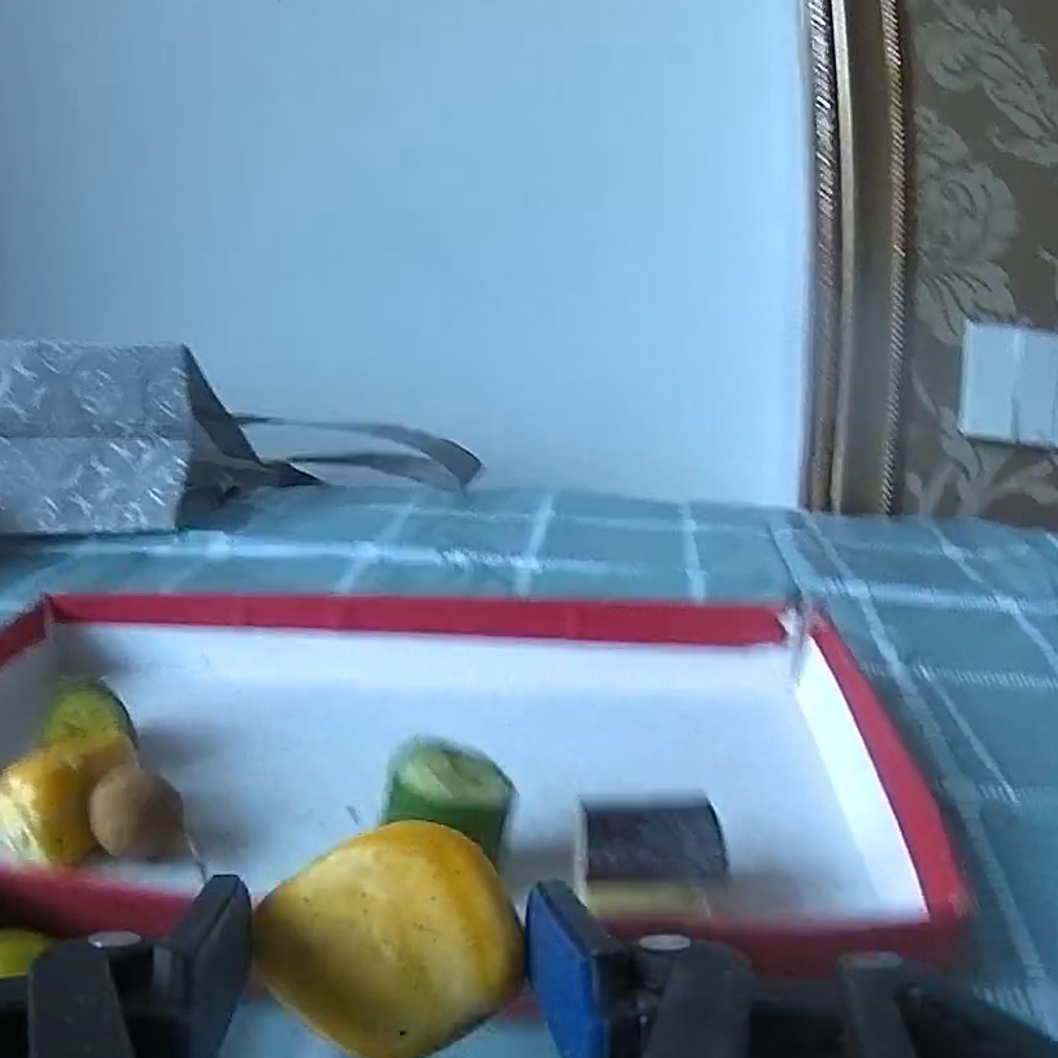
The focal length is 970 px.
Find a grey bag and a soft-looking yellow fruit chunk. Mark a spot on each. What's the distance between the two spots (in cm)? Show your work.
Grey bag: pixel (27, 436), depth ≈ 58.4 cm
Soft-looking yellow fruit chunk: pixel (388, 940), depth ≈ 13.5 cm
Difference across the image ≈ 29.6 cm
Depth difference = 58.4 - 13.5 = 44.9 cm
Distance = √(difference across the image² + depth difference²) = √(29.6² + 44.9²) = 53.8 cm
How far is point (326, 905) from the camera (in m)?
0.138
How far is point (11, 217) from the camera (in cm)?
83.7
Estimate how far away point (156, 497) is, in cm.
57.8
